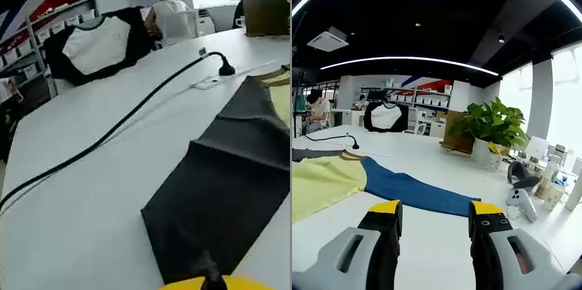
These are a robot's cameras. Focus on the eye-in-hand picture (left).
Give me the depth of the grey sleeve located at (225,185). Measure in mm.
Roughly 206 mm.
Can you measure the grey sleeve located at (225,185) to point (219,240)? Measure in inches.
Roughly 2.4 in.
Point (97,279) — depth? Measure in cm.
Roughly 17.1 cm.
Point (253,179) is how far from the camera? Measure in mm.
Roughly 200 mm.
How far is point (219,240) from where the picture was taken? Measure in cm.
Roughly 16.1 cm.
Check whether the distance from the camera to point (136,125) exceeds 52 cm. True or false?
False.
